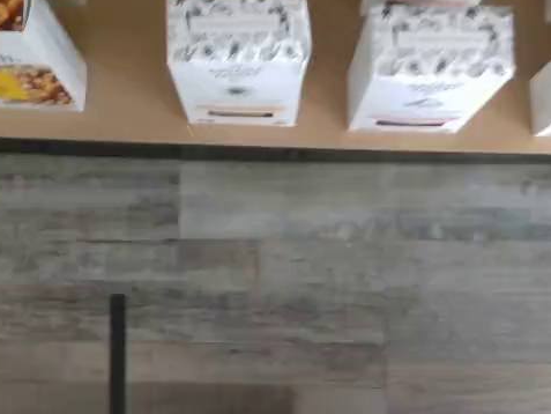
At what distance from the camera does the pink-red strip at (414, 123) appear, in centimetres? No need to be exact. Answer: 75 centimetres
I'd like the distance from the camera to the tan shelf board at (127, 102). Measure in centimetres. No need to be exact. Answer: 79 centimetres
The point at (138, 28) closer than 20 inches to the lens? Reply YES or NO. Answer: NO
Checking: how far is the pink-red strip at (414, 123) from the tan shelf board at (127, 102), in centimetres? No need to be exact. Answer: 32 centimetres
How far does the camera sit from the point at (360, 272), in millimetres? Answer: 830 millimetres
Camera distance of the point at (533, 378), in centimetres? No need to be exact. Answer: 81 centimetres
